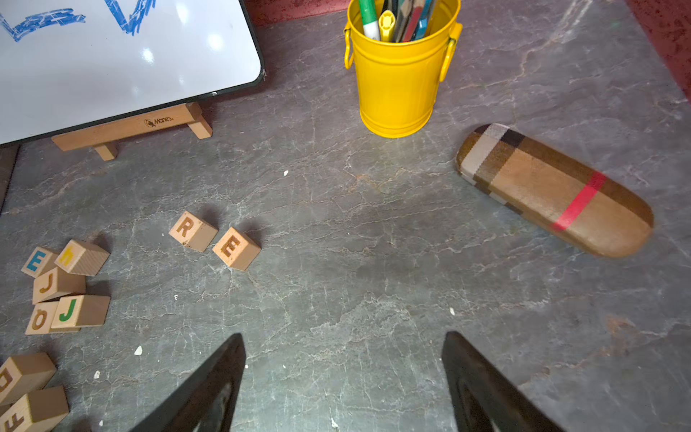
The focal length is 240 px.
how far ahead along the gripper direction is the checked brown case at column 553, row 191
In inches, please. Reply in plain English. Moving straight along its axis, the tool tip reaches the level of the checked brown case after 5.4 inches.
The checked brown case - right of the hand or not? yes
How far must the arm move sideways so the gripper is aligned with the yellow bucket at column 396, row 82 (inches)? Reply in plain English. The sideways correction needed to align the end effector with the yellow bucket is 2.0 inches right.
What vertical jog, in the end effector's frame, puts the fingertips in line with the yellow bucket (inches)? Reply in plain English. Viewed through the wrist-mounted camera, the yellow bucket is displaced vertically from the gripper's boresight by 3.4 inches up.
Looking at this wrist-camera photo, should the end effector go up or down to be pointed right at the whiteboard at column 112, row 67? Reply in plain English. The gripper, to aim squarely at the whiteboard, must move in the image up.
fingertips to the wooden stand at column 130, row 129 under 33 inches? yes
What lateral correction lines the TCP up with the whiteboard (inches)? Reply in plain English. With respect to the gripper tips, the lateral displacement of the whiteboard is 10.7 inches left.
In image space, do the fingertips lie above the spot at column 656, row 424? Yes.
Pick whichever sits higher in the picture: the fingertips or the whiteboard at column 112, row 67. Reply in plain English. In the picture, the whiteboard at column 112, row 67 appears higher than the fingertips.
